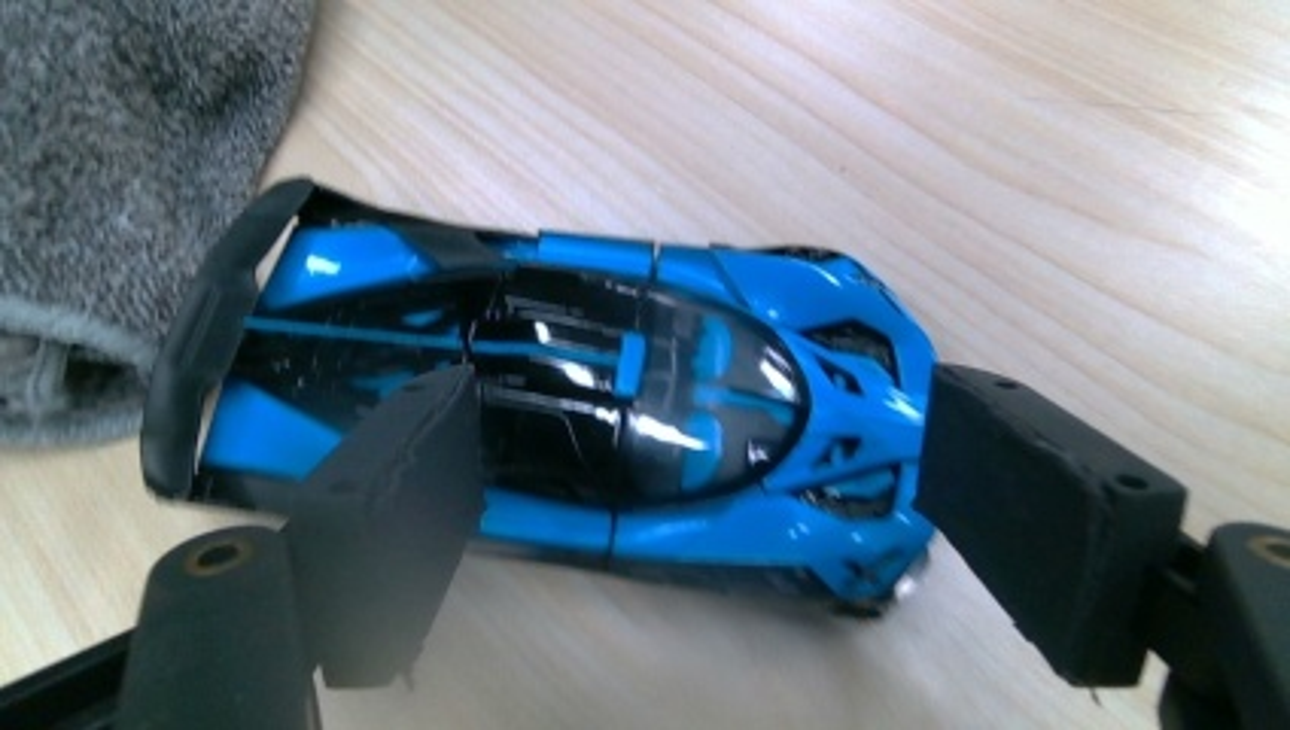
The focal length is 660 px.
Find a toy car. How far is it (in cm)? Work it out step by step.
Pixel: (704, 375)
Edges: (526, 551), (576, 235)
Size in the image = sqrt((576 - 526)^2 + (551 - 235)^2) = 320 px
True size ≈ 6.2 cm
Distance from the camera = focal length * true size / size in the image = 660 * 6.2 / 320 = 12.8 cm
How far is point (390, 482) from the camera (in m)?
0.068
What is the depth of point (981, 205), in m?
0.160
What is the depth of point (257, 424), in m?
0.120
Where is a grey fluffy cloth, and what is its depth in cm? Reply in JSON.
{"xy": [150, 83], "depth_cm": 17.1}
